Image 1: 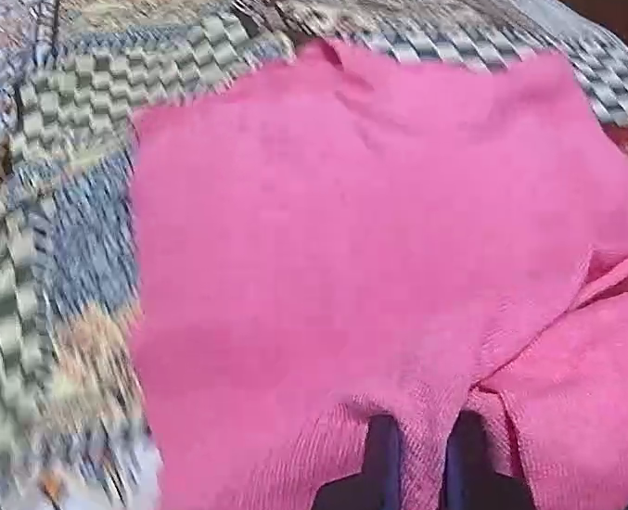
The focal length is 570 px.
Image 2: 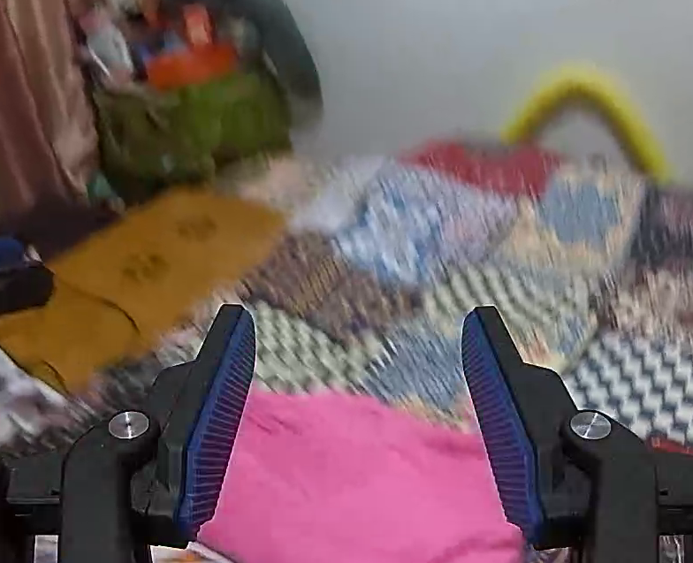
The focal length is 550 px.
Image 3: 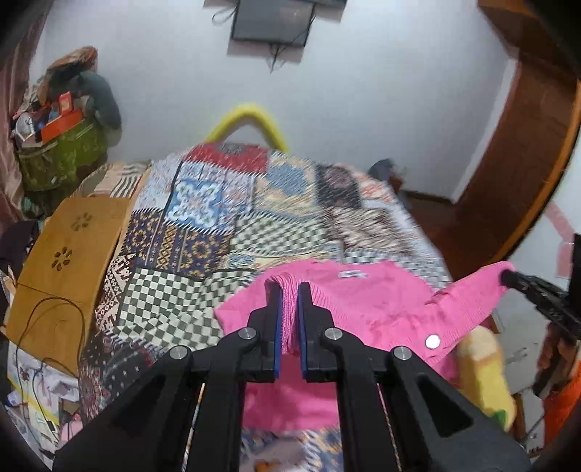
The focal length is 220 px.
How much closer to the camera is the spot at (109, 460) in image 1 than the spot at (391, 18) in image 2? 129.7 centimetres
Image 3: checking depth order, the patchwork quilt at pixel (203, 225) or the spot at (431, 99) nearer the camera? the patchwork quilt at pixel (203, 225)
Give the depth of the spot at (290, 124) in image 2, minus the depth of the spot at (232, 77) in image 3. 90.1 centimetres
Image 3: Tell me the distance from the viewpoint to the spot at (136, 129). 105.8 centimetres
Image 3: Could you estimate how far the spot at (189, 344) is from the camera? 28.3 centimetres
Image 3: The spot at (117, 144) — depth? 107.7 centimetres
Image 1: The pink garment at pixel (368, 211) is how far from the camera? 25.7 centimetres
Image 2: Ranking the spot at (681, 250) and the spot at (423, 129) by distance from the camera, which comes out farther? the spot at (423, 129)
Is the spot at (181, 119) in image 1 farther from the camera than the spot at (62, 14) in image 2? no
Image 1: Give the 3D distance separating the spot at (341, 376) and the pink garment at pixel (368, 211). 8.0 centimetres
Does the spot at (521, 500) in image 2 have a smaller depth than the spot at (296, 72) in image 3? yes
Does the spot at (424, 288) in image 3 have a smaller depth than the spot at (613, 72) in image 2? yes
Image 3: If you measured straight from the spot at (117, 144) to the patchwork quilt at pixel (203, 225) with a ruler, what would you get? 127.7 centimetres
